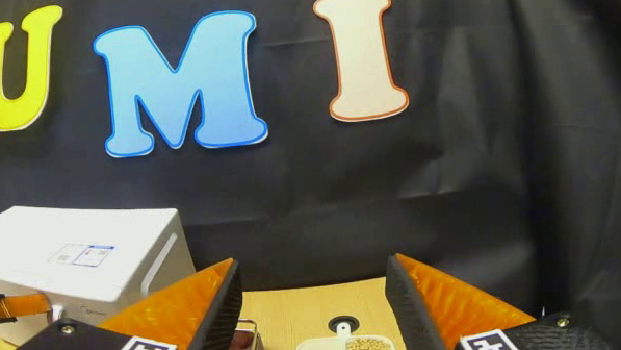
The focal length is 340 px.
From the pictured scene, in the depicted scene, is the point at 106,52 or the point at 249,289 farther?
the point at 249,289

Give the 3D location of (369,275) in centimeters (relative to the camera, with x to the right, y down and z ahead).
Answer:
(13.5, 26.6, 73.1)

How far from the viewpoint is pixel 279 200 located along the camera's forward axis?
2.261 ft

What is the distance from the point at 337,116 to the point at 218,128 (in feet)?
0.797

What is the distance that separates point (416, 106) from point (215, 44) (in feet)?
1.471

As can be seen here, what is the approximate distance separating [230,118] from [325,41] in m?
0.265

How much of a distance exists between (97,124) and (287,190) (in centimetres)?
44.1

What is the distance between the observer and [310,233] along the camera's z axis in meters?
0.705

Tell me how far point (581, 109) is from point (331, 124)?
1.726ft

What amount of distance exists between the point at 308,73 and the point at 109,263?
1.743ft

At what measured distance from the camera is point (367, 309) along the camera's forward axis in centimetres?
61.1

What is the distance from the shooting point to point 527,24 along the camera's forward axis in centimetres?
51.7

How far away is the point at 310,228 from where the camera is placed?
70.4cm

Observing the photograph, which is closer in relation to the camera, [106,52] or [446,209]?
[106,52]

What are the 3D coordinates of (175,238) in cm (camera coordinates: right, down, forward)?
(-23.8, 13.5, 55.4)

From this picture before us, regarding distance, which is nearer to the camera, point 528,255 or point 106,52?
point 106,52

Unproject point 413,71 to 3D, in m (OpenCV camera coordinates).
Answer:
(0.223, -0.245, 0.657)

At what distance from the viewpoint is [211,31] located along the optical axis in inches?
23.41

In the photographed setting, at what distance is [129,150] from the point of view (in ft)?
2.056

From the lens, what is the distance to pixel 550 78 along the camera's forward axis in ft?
1.676

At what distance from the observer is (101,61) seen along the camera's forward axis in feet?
1.851
